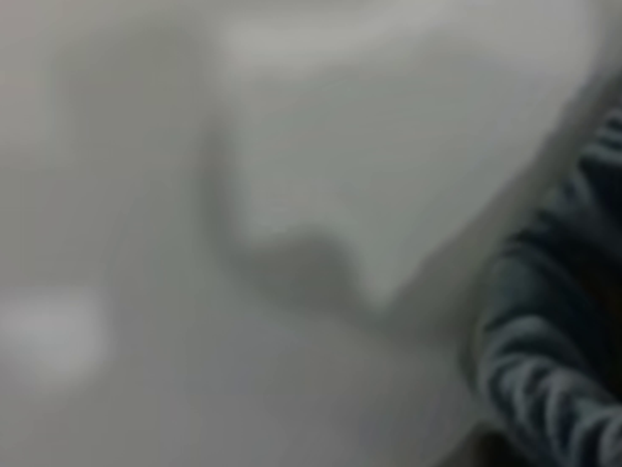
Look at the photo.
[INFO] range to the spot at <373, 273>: 12.0 centimeters.
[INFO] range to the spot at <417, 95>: 12.1 centimeters.
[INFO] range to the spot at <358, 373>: 12.0 centimeters.
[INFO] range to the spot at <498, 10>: 12.5 centimeters.
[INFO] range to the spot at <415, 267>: 12.2 centimeters.
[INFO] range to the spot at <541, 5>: 12.7 centimeters.
